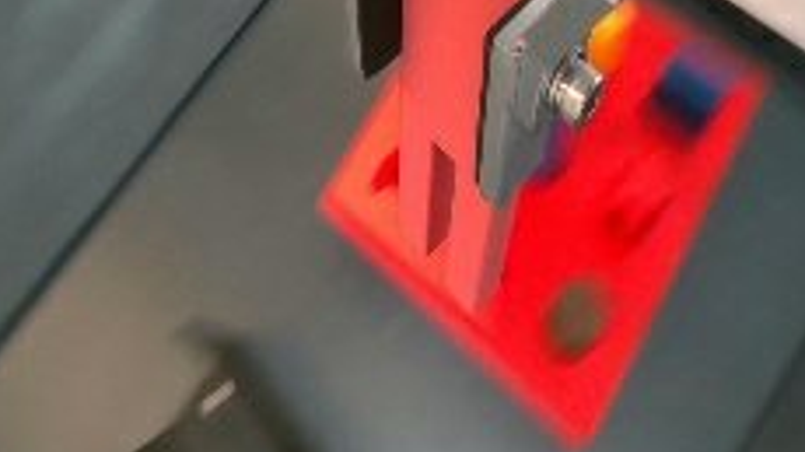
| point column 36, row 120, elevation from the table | 2.3 in. |
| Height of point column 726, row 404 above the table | 0.0 in. |
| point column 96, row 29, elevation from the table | 2.5 in. |
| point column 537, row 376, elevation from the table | 2.0 in. |
